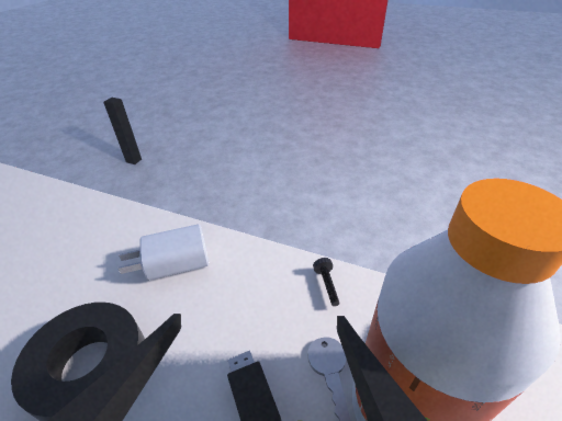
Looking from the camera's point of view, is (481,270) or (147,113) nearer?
(481,270)

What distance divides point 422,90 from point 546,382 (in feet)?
7.203

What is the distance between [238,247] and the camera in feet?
0.923

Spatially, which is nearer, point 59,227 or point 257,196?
point 59,227

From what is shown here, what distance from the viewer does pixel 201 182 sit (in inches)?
57.70

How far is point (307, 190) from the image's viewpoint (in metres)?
1.414

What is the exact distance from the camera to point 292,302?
9.54 inches

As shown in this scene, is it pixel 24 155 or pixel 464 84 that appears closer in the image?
pixel 24 155

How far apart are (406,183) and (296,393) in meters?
1.354

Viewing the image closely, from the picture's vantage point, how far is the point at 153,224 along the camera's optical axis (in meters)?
0.303

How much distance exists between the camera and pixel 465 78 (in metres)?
2.235

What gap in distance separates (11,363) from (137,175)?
1394 mm

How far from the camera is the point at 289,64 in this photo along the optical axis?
2483 mm

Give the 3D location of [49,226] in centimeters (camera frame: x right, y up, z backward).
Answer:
(-20.1, -1.4, -30.3)

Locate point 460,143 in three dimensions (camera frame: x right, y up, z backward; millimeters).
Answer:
(852, 321, -1659)

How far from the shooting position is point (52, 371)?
0.197 meters

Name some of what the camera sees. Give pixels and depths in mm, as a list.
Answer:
- charger (168,252): 248 mm
- bottle (473,305): 102 mm
- bolt (324,271): 250 mm
- plug (251,389): 191 mm
- key (330,370): 204 mm

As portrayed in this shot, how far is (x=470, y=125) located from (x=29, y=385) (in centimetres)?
200.9
